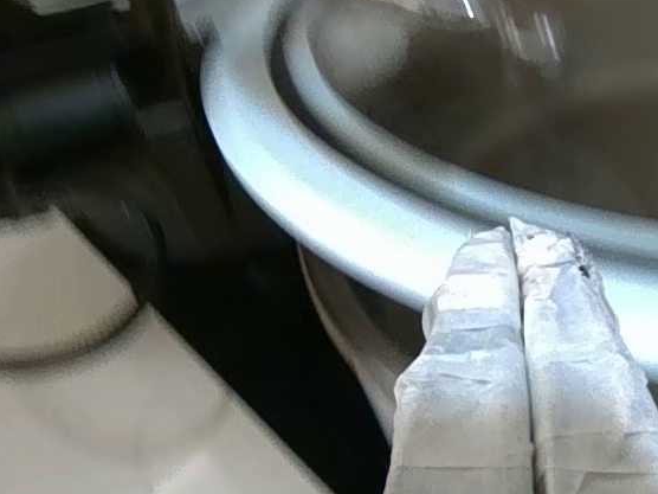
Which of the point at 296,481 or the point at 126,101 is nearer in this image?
the point at 126,101

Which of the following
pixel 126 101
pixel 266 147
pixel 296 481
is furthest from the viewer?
pixel 296 481

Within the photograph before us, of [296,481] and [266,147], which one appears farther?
[296,481]

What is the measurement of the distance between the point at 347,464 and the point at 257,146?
0.581 ft

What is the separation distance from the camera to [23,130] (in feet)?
0.837

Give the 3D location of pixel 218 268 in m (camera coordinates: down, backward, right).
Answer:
(0.013, -0.468, -0.063)

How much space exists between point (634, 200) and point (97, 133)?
0.808 ft

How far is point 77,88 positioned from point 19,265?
12.00 inches

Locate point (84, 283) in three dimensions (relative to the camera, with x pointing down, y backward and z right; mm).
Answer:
(23, -494, -146)

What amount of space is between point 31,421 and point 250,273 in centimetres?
13.8

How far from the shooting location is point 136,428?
1.300ft

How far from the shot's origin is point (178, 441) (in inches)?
15.07

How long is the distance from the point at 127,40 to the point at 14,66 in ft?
0.113

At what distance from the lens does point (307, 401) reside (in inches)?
14.79

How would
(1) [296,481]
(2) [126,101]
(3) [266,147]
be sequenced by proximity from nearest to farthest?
1. (3) [266,147]
2. (2) [126,101]
3. (1) [296,481]

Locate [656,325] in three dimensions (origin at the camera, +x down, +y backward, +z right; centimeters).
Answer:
(1.6, -14.6, 6.7)

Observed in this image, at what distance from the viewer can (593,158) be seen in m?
0.384

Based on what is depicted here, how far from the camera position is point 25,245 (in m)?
0.542

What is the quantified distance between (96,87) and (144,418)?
0.657ft

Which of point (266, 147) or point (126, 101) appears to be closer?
point (266, 147)

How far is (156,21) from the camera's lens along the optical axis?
27.0 cm

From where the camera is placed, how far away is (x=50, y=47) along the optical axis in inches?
10.21

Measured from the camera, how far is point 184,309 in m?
0.451
